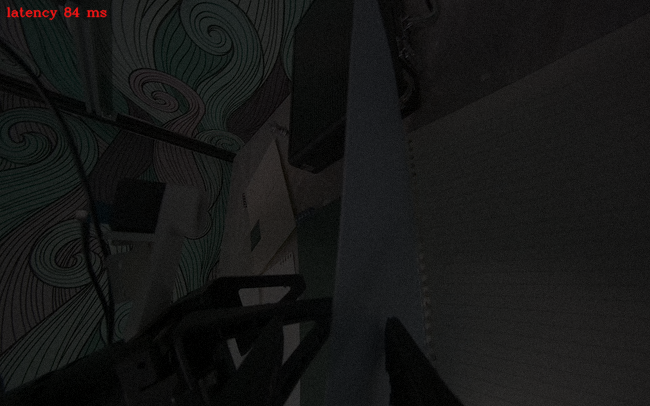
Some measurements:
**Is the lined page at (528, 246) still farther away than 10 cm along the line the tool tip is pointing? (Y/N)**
N.

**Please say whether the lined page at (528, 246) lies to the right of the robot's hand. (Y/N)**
Y.

